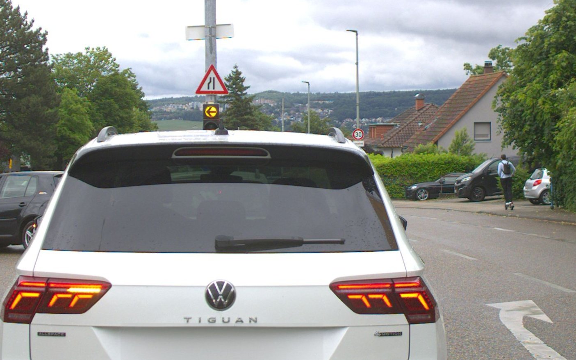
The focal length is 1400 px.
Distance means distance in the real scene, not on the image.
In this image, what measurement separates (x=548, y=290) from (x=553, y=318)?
3.29 metres

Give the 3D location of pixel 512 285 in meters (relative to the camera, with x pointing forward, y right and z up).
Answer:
(17.98, 2.87, -1.34)

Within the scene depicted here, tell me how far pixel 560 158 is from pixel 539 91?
92.1 inches

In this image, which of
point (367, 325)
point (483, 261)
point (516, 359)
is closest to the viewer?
point (367, 325)

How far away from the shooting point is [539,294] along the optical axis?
16.6m

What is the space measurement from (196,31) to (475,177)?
30584 millimetres

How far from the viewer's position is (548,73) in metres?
46.9

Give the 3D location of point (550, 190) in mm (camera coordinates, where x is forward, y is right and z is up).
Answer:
(54112, 10070, -414)

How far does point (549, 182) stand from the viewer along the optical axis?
5426 centimetres

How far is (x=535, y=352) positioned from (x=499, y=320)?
7.69 feet

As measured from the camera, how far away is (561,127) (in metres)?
45.7

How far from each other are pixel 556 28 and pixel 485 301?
3328 cm

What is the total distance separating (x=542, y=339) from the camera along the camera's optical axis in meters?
12.3

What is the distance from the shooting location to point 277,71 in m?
34.0

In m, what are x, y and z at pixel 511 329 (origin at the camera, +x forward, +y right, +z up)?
(13.07, 2.07, -1.38)

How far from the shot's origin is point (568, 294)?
1660 cm

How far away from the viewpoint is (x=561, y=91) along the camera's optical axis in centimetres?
4548

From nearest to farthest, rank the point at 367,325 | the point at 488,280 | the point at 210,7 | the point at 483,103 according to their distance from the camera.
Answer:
the point at 367,325 < the point at 488,280 < the point at 210,7 < the point at 483,103

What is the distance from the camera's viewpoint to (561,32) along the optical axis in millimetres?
46375

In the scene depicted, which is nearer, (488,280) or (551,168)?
(488,280)

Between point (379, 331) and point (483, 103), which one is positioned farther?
point (483, 103)

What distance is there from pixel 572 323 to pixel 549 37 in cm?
3499

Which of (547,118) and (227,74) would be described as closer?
(227,74)
